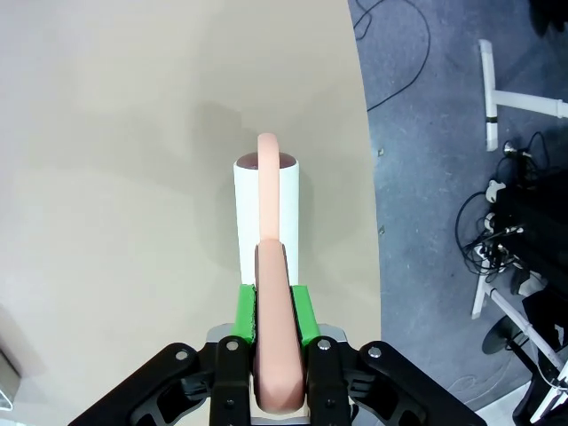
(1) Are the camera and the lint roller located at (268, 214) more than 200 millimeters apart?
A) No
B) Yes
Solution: A)
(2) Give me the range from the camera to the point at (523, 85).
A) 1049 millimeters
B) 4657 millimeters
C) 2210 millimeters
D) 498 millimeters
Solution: A)
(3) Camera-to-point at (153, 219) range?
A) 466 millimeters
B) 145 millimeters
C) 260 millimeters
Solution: C)
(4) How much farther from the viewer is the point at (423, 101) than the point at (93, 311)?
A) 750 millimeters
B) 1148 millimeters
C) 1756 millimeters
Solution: A)
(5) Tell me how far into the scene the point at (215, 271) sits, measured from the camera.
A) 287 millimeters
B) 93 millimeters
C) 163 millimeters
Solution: A)
